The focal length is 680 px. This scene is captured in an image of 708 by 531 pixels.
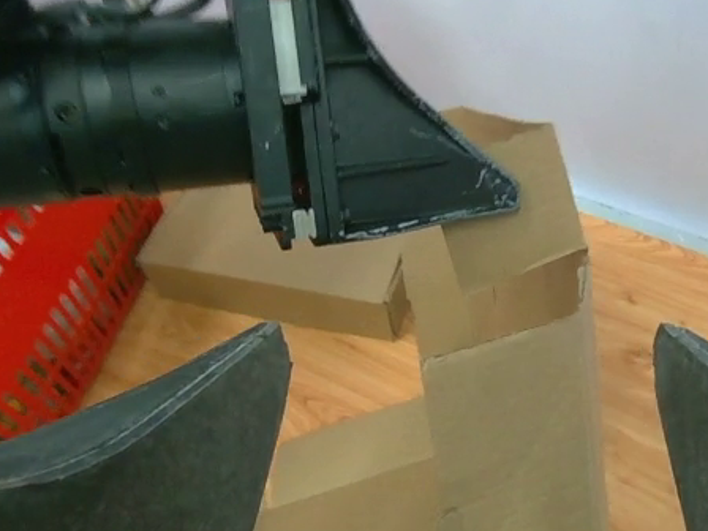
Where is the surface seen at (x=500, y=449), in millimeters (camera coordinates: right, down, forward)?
(54, 67, 244)

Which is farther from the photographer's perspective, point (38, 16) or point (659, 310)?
point (659, 310)

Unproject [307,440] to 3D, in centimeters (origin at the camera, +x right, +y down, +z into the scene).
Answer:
(-3.9, 15.6, 62.3)

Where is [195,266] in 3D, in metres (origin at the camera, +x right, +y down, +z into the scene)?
(-0.150, 0.001, 0.698)

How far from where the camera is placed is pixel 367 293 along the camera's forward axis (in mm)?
643

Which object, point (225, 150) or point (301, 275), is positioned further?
point (301, 275)

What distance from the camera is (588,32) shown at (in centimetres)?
60.7

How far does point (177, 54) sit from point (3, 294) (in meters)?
0.407

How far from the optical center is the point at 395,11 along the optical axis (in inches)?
28.77

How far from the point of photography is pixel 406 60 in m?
0.774

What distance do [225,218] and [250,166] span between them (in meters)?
0.505

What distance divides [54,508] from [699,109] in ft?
2.140

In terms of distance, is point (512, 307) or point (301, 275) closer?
point (512, 307)

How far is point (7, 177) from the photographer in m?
0.220

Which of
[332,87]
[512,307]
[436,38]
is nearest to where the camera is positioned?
[332,87]

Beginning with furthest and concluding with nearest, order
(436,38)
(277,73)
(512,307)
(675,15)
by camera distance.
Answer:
(436,38) > (675,15) > (512,307) > (277,73)

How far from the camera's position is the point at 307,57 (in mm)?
215

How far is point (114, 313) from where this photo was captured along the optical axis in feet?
2.372

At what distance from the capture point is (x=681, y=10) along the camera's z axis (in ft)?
1.762

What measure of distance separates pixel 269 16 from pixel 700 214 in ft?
2.033

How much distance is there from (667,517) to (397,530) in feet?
0.732

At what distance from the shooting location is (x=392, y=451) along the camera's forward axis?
23.50 inches
